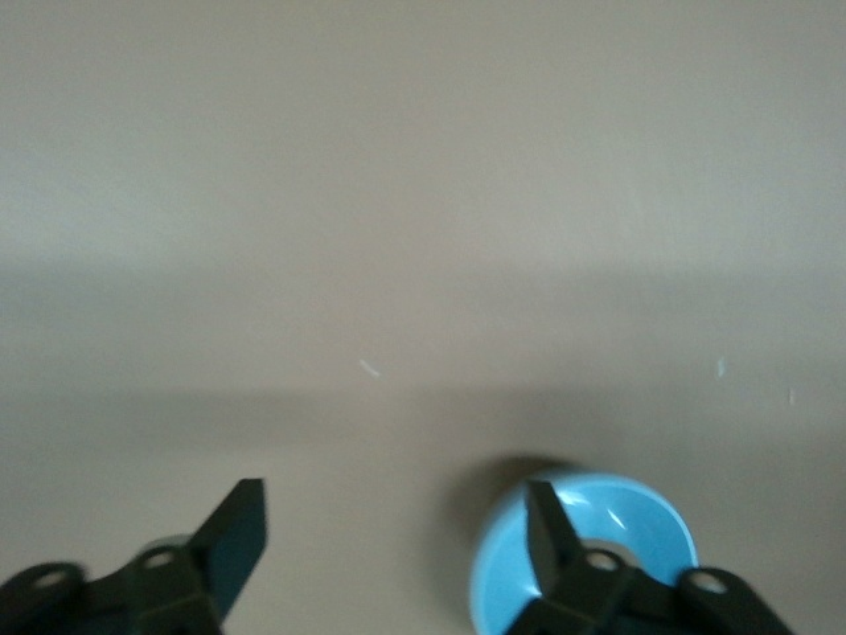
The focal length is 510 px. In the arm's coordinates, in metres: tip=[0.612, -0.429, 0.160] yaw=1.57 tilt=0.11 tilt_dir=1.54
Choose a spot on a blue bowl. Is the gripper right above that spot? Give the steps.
Blue bowl: at (621, 509)
Spot straight below the gripper: (382, 400)
Offset right in the image ≈ 0.147 m
Offset up in the image ≈ -0.072 m
Image right, in the arm's axes = (cos(yaw), sin(yaw)) = (cos(1.57), sin(1.57)) = (0.001, 1.000)
Image up, in the arm's axes = (-sin(yaw), cos(yaw)) = (-1.000, 0.001)
Move = offset right × image right + offset up × image up = 0.147 × (0.001, 1.000) + (-0.072) × (-1.000, 0.001) = (0.072, 0.147) m
Target = tip + move = (0.612, -0.429) + (0.072, 0.147) = (0.684, -0.282) m
Length of the move = √(0.072² + 0.147²) = 0.164 m
Lined up (within 0.02 m)? 0.164 ≥ 0.02, so no
